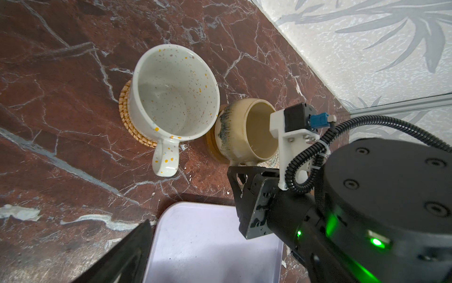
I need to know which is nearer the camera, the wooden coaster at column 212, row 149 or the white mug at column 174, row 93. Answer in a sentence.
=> Between the wooden coaster at column 212, row 149 and the white mug at column 174, row 93, the one that comes first in depth is the white mug.
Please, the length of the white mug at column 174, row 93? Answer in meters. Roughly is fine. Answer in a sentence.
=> In the real world, the longest dimension of the white mug at column 174, row 93 is about 0.14 m.
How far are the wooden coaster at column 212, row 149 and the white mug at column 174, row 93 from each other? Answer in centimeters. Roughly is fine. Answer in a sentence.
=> Between the wooden coaster at column 212, row 149 and the white mug at column 174, row 93, the distance is 11 cm.
